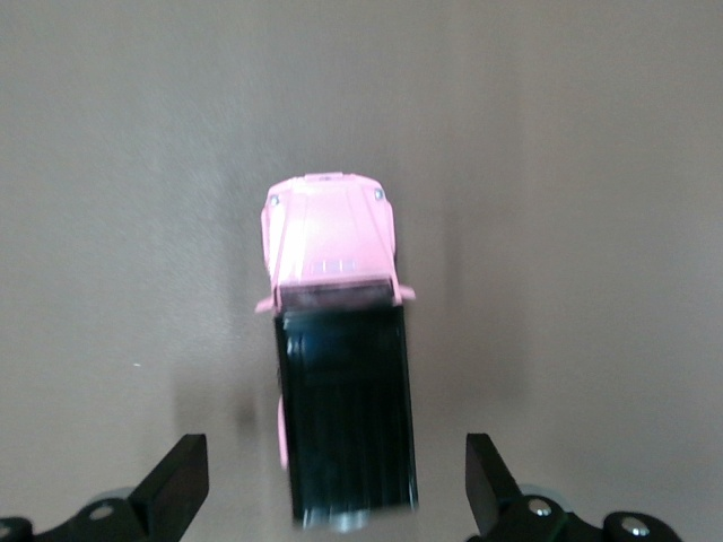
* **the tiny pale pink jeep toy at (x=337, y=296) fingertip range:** 2 inches
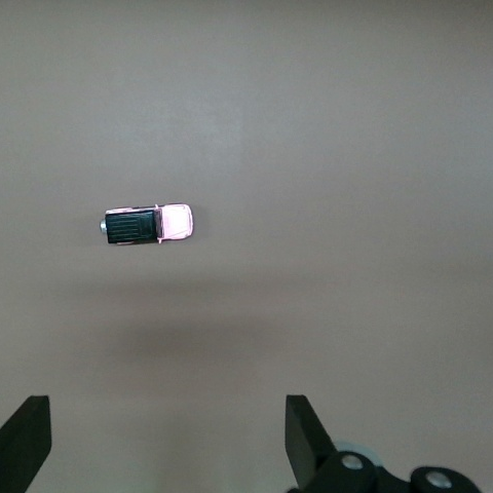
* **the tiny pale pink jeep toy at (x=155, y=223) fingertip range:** 16 inches
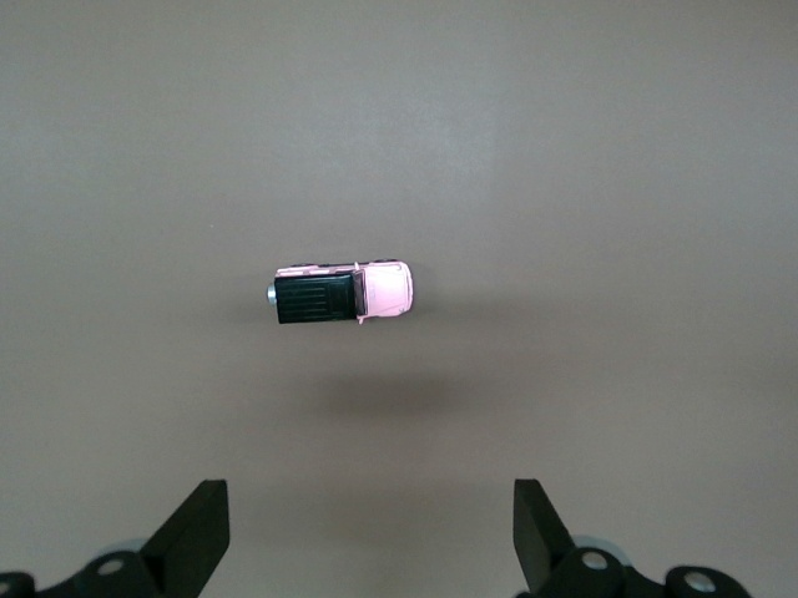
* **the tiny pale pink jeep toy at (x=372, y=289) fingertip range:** 11 inches
